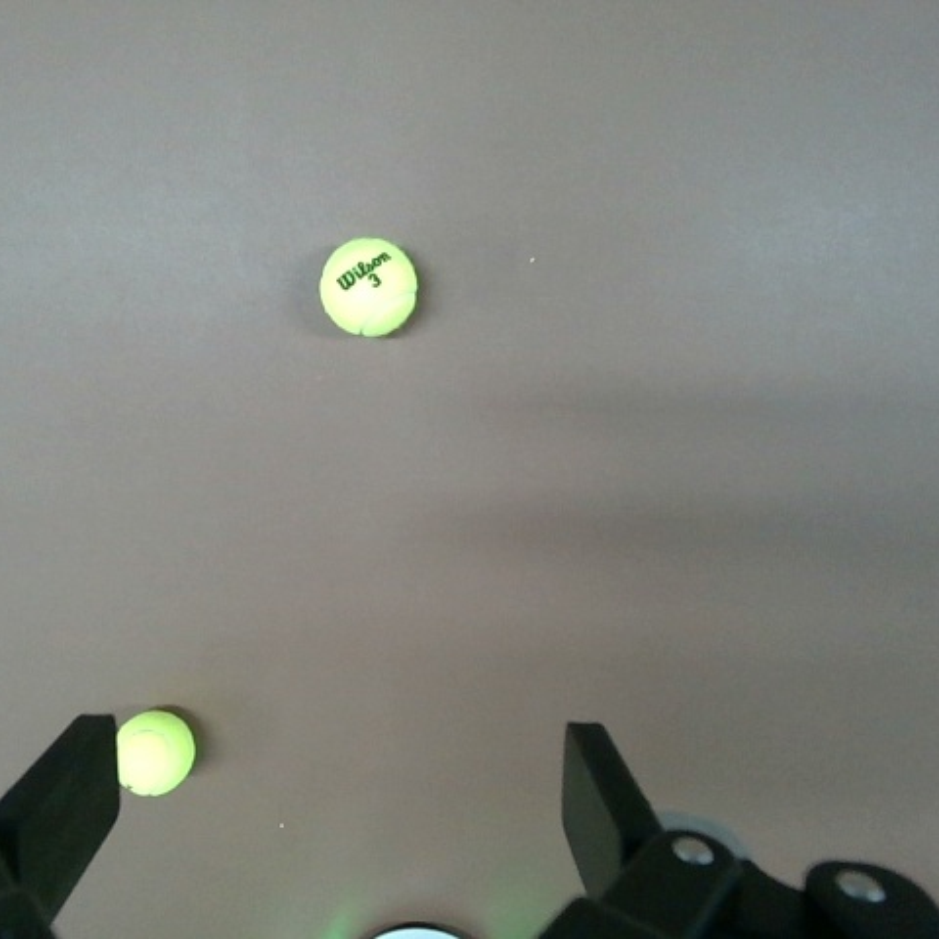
The width of the ball at (368, 288) is 6.7 centimeters.
